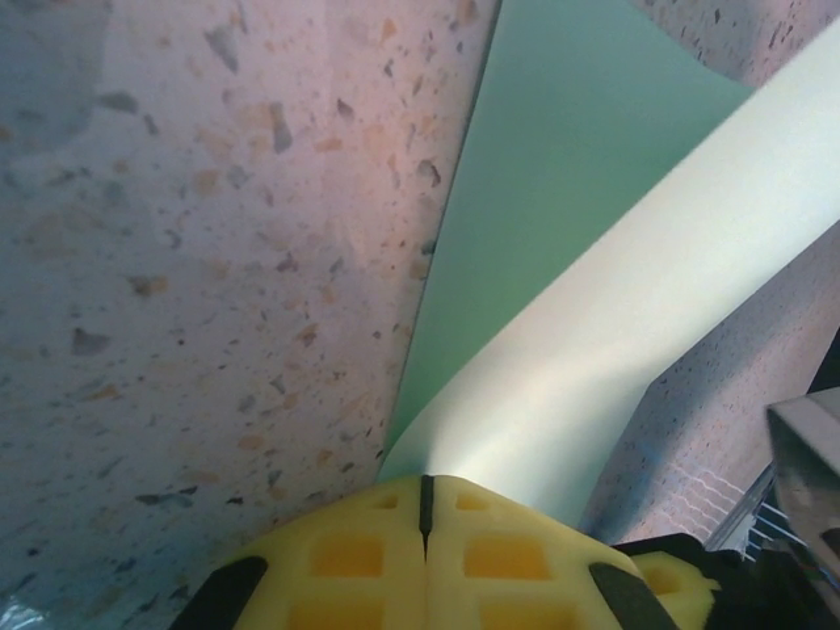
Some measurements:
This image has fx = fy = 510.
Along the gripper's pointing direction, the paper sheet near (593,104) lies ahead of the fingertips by 2.6cm.
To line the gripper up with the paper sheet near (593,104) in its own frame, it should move 2.8cm right and 6.5cm up.
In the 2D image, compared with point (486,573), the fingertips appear higher.
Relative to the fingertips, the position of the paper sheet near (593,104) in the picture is higher.
